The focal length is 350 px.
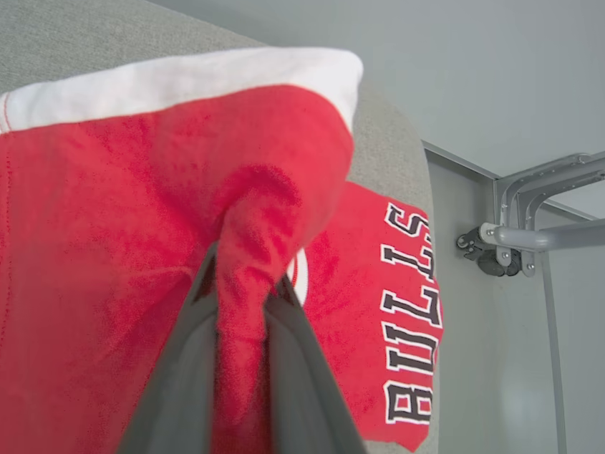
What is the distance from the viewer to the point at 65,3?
20.5 cm

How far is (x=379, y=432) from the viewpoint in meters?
0.213

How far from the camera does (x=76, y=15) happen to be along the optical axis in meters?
0.206

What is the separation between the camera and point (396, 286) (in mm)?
243

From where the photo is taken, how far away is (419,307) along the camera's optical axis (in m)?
0.251

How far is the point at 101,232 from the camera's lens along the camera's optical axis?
14.1cm

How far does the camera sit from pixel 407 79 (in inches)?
25.81

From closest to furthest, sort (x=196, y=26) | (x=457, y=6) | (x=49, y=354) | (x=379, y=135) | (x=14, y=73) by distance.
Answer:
(x=49, y=354), (x=14, y=73), (x=196, y=26), (x=379, y=135), (x=457, y=6)

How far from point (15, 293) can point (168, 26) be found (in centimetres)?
20.8

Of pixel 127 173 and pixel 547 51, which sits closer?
pixel 127 173

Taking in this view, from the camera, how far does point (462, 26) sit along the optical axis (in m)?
0.549

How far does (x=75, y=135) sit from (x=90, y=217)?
42 millimetres

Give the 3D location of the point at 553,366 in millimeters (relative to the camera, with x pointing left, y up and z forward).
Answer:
(-579, -325, 888)

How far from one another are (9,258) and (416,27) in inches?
23.42

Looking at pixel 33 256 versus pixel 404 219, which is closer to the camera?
pixel 33 256

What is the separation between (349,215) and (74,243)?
0.165m

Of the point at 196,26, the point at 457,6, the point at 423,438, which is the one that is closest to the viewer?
the point at 423,438

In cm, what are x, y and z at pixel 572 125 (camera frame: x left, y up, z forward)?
(-53.0, 20.1, 76.8)

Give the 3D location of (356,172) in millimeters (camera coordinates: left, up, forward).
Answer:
(-40, 42, 282)

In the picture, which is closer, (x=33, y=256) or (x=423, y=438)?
(x=33, y=256)

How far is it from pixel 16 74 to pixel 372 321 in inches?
10.07

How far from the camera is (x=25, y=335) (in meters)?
0.133

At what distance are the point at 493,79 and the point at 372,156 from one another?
481 mm
